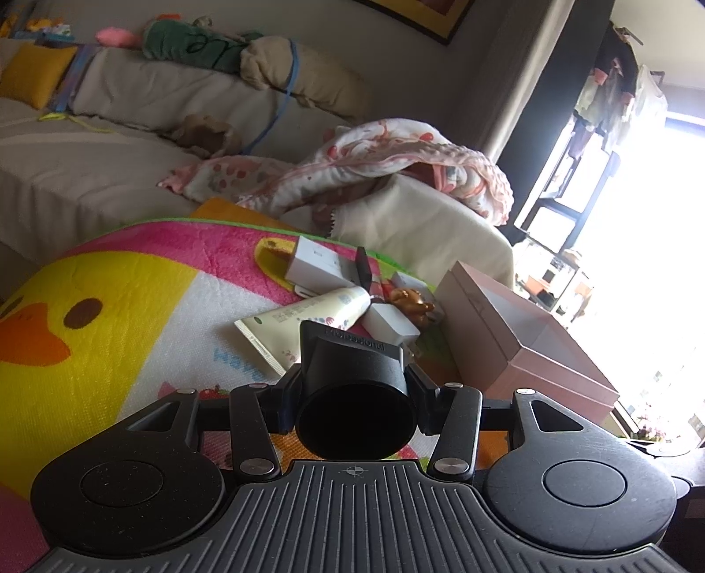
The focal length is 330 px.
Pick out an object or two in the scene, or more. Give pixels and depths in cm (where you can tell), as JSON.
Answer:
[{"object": "cream tube", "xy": [304, 318]}, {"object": "blanket", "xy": [388, 163], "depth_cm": 47.7}]

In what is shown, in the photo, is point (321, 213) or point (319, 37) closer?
point (321, 213)

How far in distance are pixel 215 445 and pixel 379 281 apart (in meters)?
0.256

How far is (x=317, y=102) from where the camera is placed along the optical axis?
0.920m

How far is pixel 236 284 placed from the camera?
24.3 centimetres

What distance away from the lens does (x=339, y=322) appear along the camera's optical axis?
0.792 feet

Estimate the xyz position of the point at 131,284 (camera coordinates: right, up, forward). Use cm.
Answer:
(-14.6, 0.5, 18.2)

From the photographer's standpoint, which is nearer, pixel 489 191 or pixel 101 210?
pixel 101 210

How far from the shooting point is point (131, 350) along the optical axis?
0.142 metres

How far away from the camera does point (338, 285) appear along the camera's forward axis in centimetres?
29.5

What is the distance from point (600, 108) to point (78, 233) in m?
2.243

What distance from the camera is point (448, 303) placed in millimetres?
371

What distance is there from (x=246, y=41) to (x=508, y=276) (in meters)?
1.043

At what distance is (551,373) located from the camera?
0.246 m

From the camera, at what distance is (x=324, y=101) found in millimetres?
919

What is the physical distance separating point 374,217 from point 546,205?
302.7 centimetres

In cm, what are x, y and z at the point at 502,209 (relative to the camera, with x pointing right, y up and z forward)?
(29.3, 16.0, 59.0)

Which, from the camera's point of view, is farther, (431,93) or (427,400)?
(431,93)
